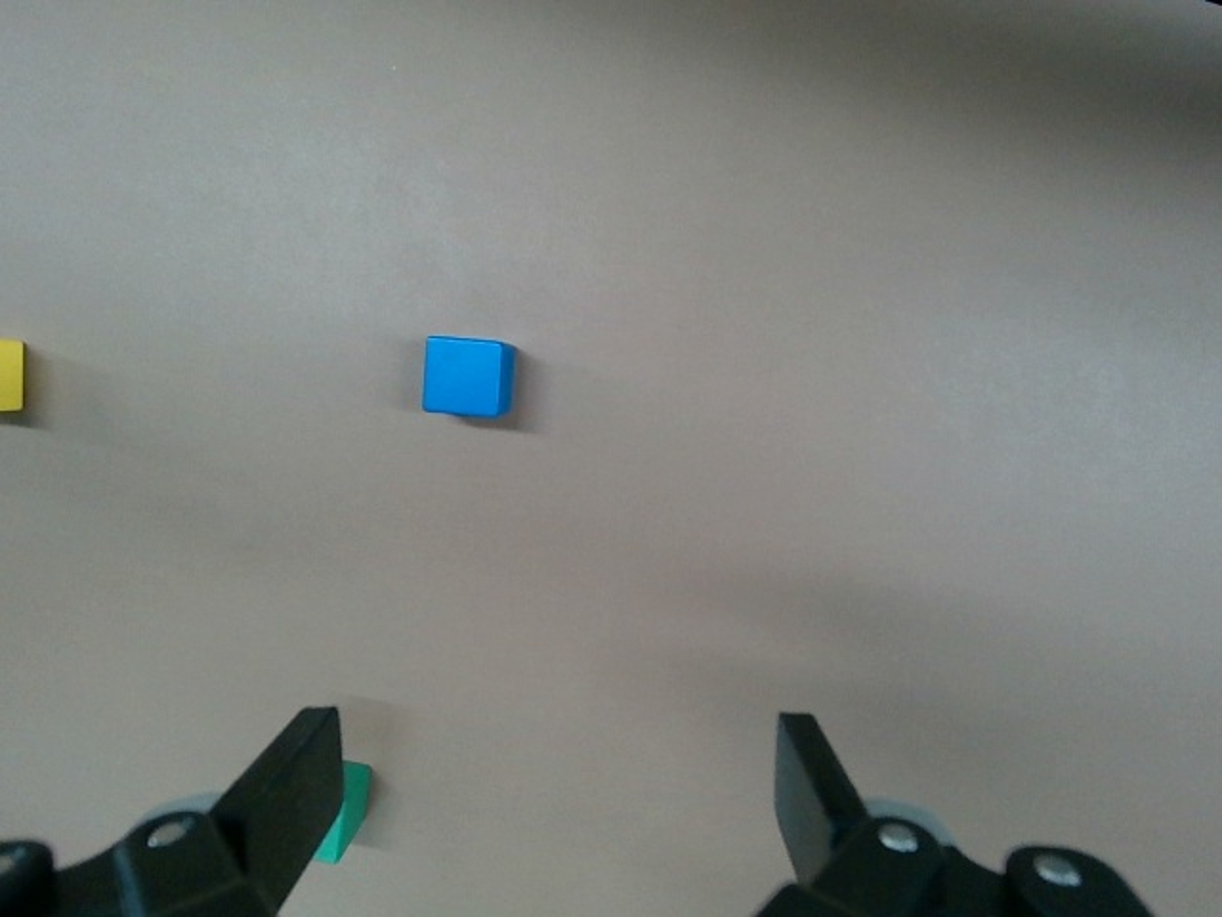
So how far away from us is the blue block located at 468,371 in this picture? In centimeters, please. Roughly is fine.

The range from the camera to the blue block located at 468,371 is 47 cm.

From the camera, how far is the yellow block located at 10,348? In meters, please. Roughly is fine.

The estimated depth of the yellow block located at 10,348 from the camera is 0.52 m.

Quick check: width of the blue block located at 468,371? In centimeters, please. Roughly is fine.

To fit around the blue block located at 468,371, the fingers should spread 6 cm.

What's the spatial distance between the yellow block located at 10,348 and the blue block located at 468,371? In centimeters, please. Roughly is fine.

From the yellow block located at 10,348 to the blue block located at 468,371 it is 34 cm.

